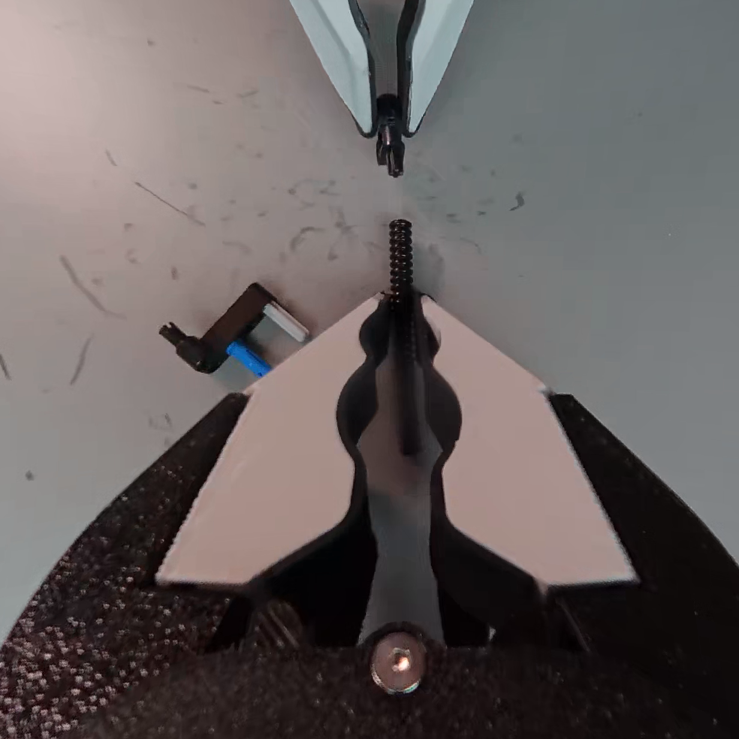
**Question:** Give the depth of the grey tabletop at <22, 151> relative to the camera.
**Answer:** ~0.166 m.

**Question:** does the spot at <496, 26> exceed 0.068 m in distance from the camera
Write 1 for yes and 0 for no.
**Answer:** 1

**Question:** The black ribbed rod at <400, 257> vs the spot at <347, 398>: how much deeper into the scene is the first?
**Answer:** ~0.051 m.

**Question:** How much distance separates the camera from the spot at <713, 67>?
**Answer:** ~0.158 m.

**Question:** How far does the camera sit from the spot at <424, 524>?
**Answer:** ~0.149 m.

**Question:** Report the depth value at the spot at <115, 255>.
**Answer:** ~0.161 m.

